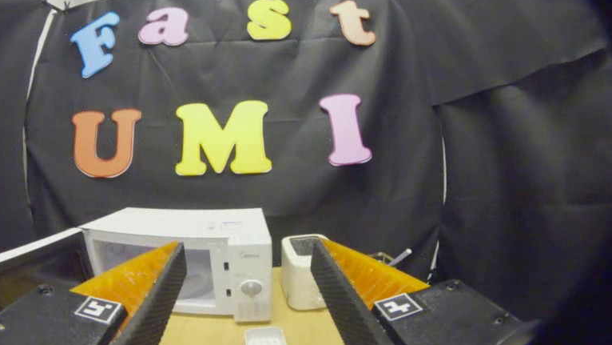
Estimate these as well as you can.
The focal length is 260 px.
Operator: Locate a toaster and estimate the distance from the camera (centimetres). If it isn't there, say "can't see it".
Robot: (300, 271), 52.4 cm
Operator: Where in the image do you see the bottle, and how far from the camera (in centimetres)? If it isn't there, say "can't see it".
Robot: can't see it
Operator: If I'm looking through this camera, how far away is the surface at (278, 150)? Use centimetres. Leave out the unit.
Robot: 94.0
